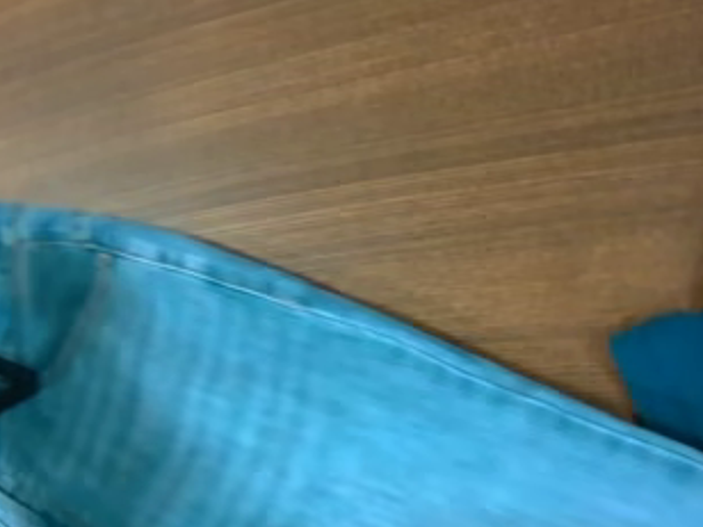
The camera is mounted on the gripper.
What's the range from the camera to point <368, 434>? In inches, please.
Its depth is about 15.9 inches.
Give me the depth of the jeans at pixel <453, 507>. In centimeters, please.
About 38.3 centimeters from the camera.
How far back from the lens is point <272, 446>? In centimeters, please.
Looks like 41.7 centimeters.
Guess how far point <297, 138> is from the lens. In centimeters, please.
Maybe 46.0 centimeters.
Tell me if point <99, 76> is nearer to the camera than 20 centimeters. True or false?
false
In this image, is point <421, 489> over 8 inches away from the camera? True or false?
true
